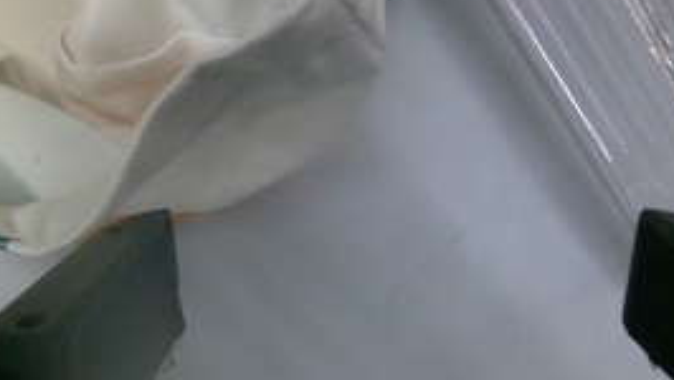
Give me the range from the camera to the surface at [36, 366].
6.2 centimetres
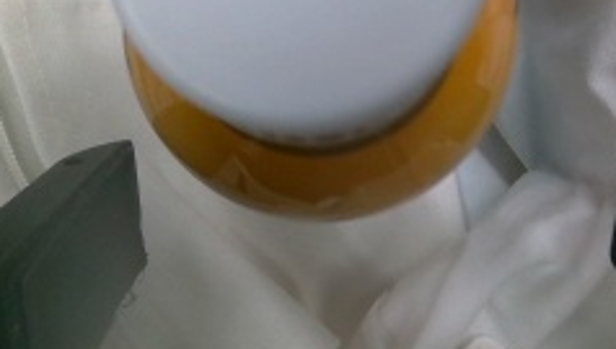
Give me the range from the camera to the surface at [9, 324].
6.3 centimetres
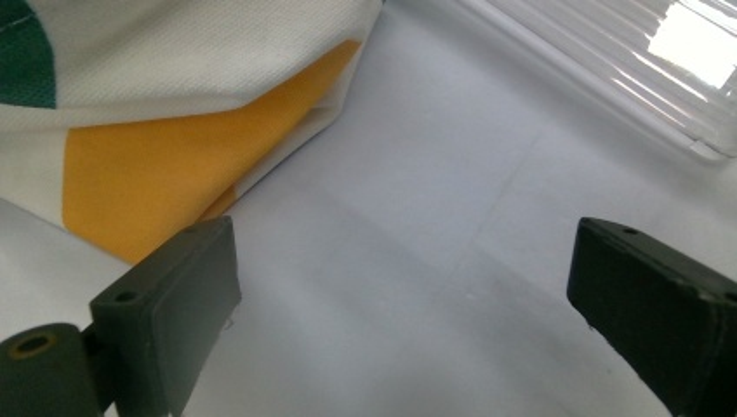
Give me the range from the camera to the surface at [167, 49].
8.5 centimetres
